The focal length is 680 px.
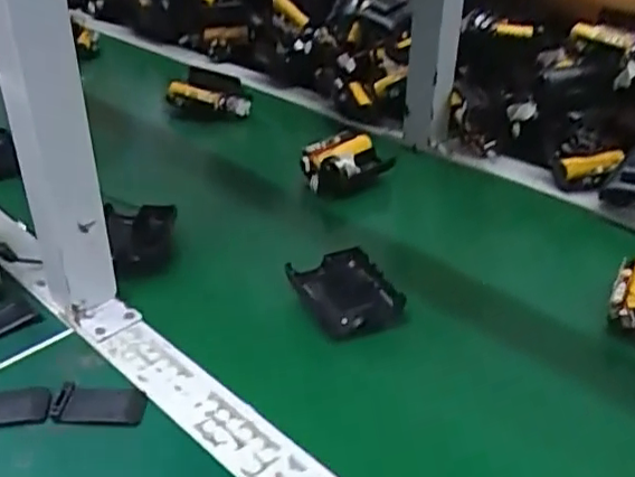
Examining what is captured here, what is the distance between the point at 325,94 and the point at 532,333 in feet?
1.442

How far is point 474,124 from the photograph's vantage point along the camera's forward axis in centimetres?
75.9

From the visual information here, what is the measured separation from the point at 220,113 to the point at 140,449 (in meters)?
0.525

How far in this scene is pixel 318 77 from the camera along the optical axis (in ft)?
2.990

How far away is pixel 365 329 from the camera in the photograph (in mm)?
503

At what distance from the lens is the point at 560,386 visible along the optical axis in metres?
0.525

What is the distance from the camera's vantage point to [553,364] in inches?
20.60

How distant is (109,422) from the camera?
41.7cm

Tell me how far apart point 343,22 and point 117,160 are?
353 millimetres

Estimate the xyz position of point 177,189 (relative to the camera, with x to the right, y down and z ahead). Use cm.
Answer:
(-18.3, -6.3, 87.8)

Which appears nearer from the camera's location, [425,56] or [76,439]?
[76,439]

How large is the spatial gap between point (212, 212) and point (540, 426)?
1.557 ft

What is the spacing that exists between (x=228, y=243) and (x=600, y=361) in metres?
0.464

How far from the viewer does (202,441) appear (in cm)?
41.0

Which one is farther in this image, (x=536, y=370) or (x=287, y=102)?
(x=287, y=102)

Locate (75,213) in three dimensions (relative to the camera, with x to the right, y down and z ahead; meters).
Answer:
(-0.169, -0.018, 0.468)

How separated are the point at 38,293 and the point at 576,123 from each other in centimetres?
52.8

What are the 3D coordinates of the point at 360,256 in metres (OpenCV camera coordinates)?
(0.035, 0.015, 0.559)

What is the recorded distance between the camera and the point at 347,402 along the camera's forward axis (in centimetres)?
57.9

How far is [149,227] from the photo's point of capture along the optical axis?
2.031 ft

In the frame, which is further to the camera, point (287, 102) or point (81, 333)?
point (287, 102)

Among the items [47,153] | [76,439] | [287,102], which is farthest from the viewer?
[287,102]

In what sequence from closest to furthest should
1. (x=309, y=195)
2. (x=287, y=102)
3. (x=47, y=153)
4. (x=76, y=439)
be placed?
(x=76, y=439), (x=47, y=153), (x=309, y=195), (x=287, y=102)
